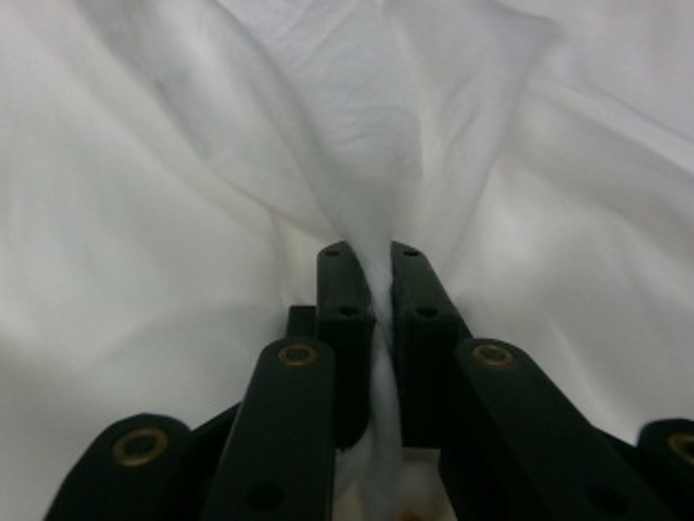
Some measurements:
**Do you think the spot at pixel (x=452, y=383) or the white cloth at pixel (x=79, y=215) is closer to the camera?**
spot at pixel (x=452, y=383)

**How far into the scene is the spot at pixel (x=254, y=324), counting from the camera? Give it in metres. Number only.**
0.150

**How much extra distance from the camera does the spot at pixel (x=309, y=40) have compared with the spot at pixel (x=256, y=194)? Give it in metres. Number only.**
0.030

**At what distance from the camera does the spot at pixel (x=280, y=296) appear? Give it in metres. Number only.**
0.159

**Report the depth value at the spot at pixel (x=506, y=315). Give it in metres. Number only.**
0.163

